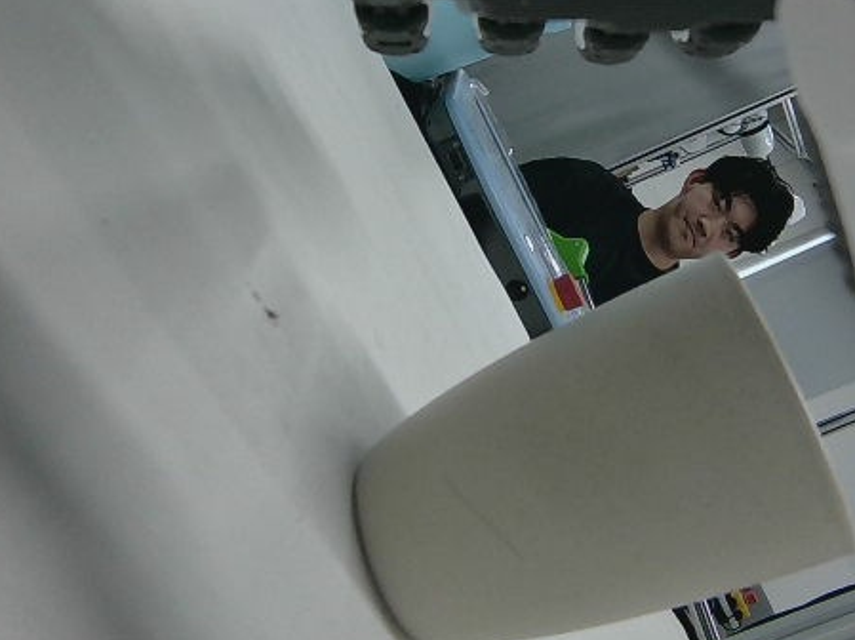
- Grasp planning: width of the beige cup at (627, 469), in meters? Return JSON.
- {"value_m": 0.066}
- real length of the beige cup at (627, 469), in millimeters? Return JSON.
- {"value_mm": 107}
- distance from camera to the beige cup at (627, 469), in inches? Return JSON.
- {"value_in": 7.3}
